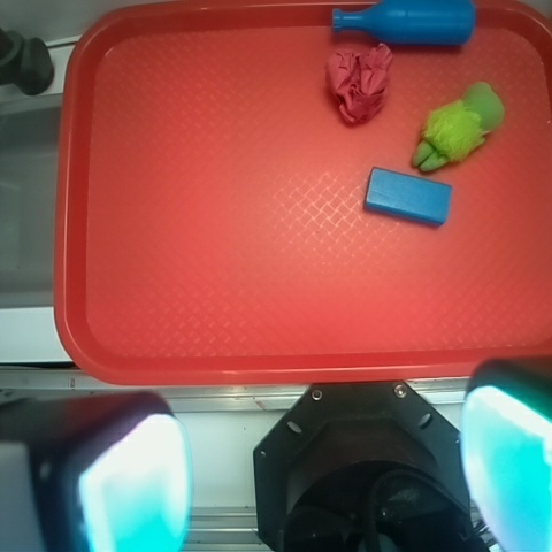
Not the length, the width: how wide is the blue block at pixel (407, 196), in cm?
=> approximately 3 cm
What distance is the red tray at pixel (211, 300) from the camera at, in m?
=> approximately 0.29 m
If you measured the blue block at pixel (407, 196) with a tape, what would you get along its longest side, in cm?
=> approximately 6 cm
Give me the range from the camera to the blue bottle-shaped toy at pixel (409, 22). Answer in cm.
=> approximately 28 cm
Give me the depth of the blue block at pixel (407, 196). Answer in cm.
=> approximately 28 cm
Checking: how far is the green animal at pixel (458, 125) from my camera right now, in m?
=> approximately 0.27 m
